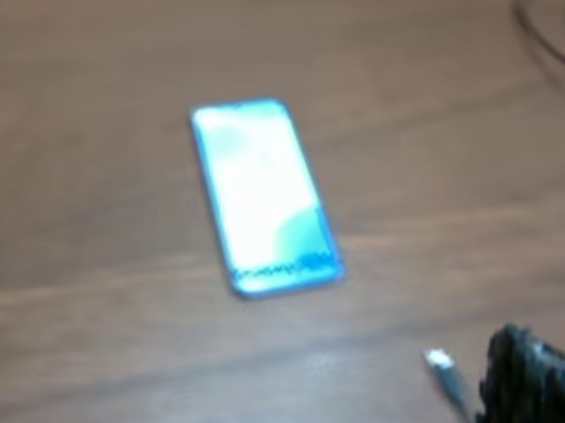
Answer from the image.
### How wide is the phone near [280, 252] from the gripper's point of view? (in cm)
Around 7.8 cm across.

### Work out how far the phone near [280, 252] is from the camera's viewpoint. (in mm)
Looks like 408 mm.

